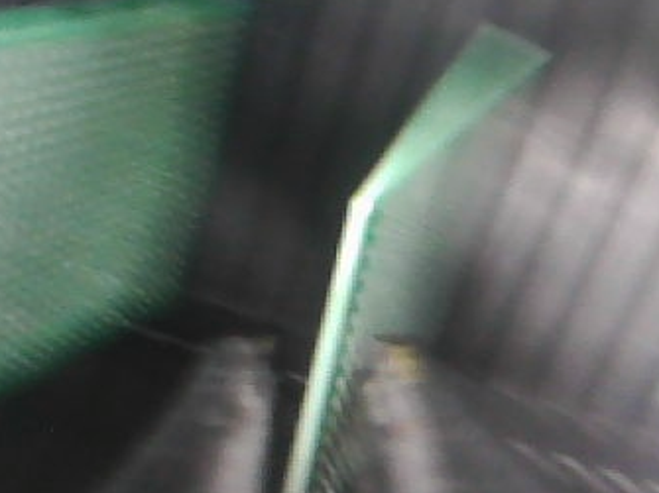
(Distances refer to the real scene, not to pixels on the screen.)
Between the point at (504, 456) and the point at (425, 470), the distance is 1.0 centimetres.
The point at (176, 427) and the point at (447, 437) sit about 2.7 centimetres from each other.
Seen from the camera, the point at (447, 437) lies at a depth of 9.7 centimetres.
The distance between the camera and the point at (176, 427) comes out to 9.8 centimetres.
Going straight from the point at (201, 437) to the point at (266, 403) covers 1.2 centimetres.
